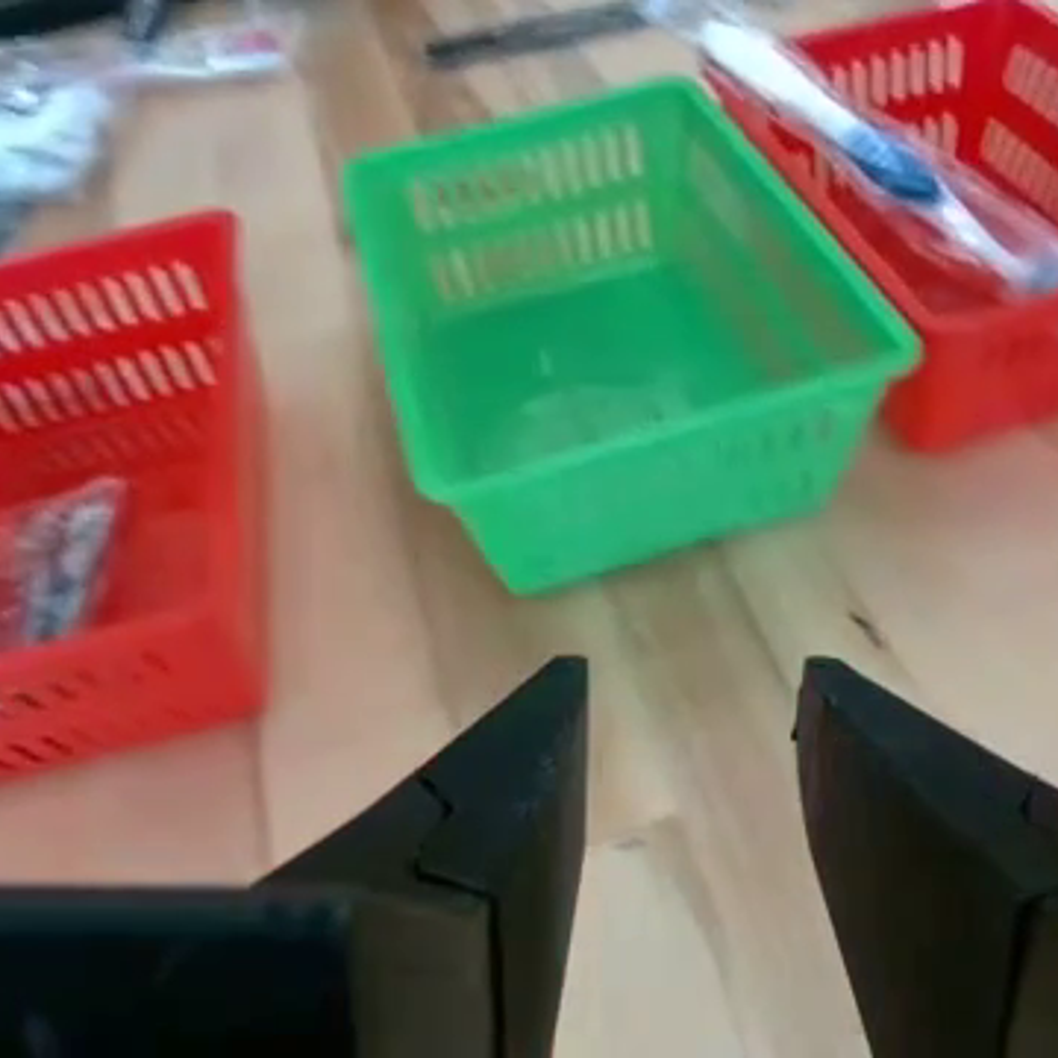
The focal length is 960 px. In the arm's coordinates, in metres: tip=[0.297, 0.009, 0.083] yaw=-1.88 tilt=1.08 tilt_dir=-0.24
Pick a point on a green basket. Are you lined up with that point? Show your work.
Green basket: at (645, 342)
Spot straight below the gripper: (718, 965)
Error right in the picture ≈ -0.010 m
Error up in the picture ≈ 0.186 m
Picture right, in the arm's axes = (cos(yaw), sin(yaw)) = (cos(-1.88), sin(-1.88)) = (-0.304, -0.953)
Picture up, in the arm's axes = (-sin(yaw), cos(yaw)) = (0.953, -0.304)
Move = error right × picture right + error up × picture up = -0.010 × (-0.304, -0.953) + 0.186 × (0.953, -0.304) = (0.180, -0.047) m
New position = tip + move = (0.297, 0.009) + (0.180, -0.047) = (0.477, -0.038) m
Length of the move = √(0.180² + (-0.047)²) = 0.186 m
Lined up (within 0.02 m)? 0.186 ≥ 0.02, so no
